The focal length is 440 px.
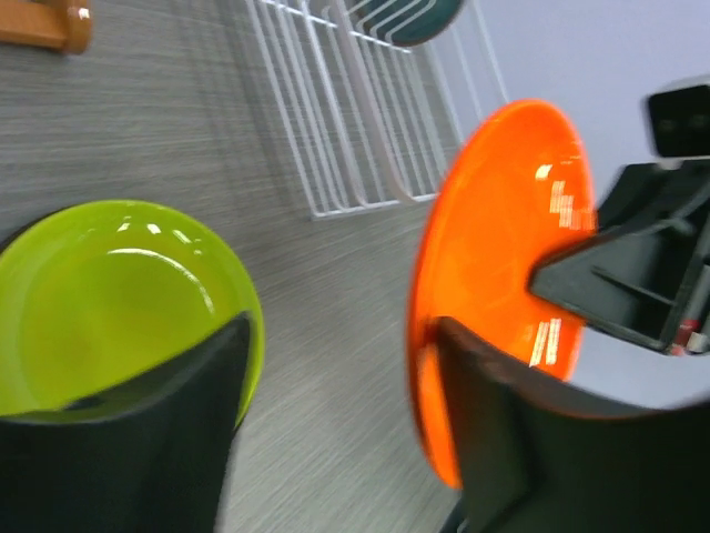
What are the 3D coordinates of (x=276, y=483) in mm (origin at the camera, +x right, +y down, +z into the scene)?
(-55, 148, 299)

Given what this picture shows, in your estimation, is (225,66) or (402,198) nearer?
(402,198)

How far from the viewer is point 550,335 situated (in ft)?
0.70

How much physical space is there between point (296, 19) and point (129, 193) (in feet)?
0.91

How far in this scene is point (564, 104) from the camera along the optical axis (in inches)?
25.94

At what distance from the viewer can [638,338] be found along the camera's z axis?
0.711 ft

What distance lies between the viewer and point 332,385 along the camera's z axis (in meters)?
0.36

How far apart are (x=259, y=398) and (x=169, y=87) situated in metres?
0.23

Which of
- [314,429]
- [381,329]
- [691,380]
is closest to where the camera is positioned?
[314,429]

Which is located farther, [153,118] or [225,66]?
[225,66]

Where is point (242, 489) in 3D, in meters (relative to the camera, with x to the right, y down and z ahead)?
(-0.074, 0.142, 0.280)

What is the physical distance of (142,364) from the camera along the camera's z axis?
0.796 feet

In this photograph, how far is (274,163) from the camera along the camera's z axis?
37.0 centimetres

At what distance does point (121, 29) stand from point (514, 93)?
59.0cm

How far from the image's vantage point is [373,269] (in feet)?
1.44

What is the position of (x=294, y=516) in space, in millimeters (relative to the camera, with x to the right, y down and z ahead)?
(-43, 174, 303)

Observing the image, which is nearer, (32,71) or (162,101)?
(32,71)

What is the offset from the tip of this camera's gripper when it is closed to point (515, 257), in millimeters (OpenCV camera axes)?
(74, -23, 44)

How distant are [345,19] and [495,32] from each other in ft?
1.61

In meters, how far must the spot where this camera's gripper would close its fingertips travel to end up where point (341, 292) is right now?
0.25

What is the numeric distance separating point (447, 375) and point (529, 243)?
9.7 cm

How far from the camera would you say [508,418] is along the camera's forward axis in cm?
8.2

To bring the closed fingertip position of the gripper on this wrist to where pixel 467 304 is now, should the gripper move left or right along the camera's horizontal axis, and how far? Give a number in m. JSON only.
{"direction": "right", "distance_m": 0.048}

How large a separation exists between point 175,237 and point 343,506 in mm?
239

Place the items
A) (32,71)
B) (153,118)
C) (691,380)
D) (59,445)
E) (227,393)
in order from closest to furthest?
(59,445), (227,393), (32,71), (153,118), (691,380)

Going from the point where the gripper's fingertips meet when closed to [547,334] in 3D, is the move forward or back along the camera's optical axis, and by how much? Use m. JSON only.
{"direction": "forward", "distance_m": 0.062}

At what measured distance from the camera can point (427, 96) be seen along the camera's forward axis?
63.1cm
